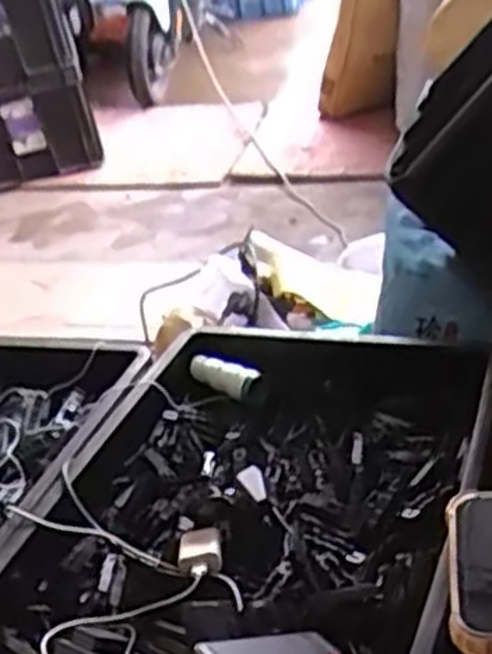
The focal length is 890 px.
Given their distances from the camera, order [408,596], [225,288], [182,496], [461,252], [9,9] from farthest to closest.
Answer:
[9,9]
[225,288]
[461,252]
[182,496]
[408,596]

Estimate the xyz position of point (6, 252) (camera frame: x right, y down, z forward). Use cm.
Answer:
(-61.0, -18.2, 237.8)

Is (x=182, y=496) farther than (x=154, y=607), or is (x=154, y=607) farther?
(x=182, y=496)

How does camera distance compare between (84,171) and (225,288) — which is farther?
(84,171)

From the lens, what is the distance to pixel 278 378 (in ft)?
3.693

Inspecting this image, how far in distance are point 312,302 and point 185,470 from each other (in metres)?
0.485

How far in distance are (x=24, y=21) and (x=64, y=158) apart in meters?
0.376

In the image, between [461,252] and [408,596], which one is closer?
[408,596]

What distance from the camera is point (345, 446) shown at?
0.990m

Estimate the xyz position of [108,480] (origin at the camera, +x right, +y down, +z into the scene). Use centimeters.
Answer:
(-15.0, 16.9, 97.2)

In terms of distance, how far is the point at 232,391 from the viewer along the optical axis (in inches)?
42.71

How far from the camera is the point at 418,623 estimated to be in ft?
2.300

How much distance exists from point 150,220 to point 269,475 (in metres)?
1.597

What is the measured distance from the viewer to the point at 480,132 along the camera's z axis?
0.928 metres

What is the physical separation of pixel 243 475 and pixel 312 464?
0.088 metres

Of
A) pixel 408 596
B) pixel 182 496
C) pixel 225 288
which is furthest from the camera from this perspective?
pixel 225 288

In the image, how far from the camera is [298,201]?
237.3 cm

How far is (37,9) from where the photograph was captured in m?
2.660

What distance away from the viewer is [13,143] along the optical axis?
279.0cm

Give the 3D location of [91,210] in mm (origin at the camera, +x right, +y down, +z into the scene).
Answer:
(-426, -315, 2587)

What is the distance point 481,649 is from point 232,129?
273.8 cm

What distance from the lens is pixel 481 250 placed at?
1035 millimetres

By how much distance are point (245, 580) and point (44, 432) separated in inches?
14.38
